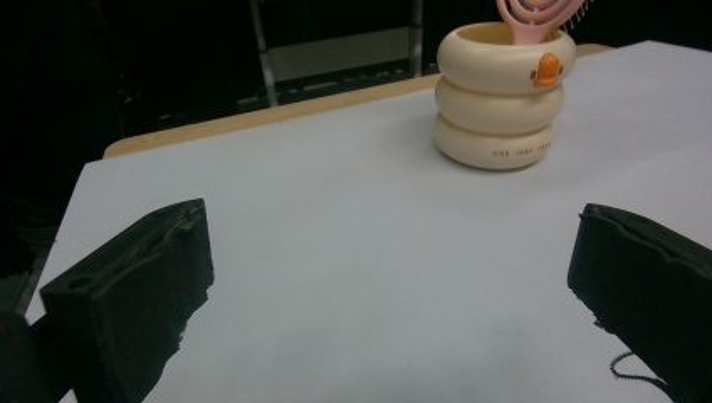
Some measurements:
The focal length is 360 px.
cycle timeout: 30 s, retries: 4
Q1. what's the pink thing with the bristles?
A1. looks like a hairbrush

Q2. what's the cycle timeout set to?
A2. 30 s

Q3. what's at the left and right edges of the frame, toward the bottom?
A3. Those are the two dark jaws of the gripper, held open.

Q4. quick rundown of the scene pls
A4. An open dark gripper is over a white tabletop with a wooden edge showing at the back. A cream ringed holder with a duck-like face stands toward the far right, with a pink brush-like item in it. The background behind the table is mostly dark.

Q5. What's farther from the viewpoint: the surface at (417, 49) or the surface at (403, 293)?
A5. the surface at (417, 49)

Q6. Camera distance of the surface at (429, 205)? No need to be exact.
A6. 27 centimeters

